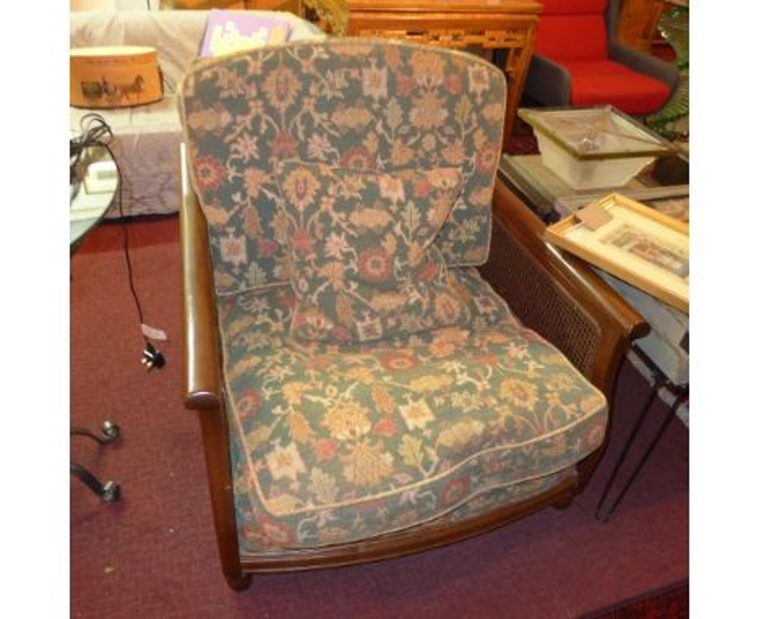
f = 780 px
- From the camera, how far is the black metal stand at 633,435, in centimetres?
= 141.9
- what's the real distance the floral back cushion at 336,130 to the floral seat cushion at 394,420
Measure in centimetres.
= 52.3
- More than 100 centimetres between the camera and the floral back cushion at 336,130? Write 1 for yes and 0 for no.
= 1
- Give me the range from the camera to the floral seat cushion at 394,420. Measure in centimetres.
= 119.9
